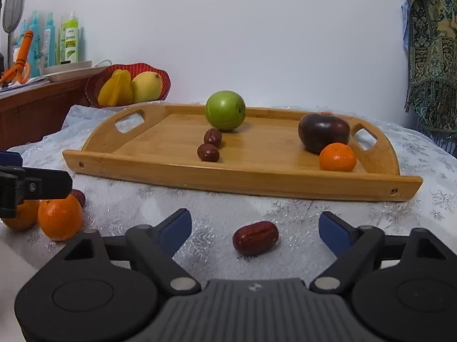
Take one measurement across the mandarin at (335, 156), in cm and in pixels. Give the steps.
Real size ≈ 3.8 cm
Edge pixels: (318, 156), (356, 157)
Size in pixels = √((356 - 318)² + (157 - 156)²) = 38 px
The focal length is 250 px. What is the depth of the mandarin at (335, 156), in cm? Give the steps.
Distance from the camera = focal length × real size / size in pixels = 250 × 3.8 / 38 = 25.0 cm
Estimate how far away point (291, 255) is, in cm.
15.9
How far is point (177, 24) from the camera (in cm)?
67.1
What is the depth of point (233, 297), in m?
0.052
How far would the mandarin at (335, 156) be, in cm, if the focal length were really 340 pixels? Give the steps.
Distance from the camera = focal length × real size / size in pixels = 340 × 3.8 / 38 = 34.0 cm
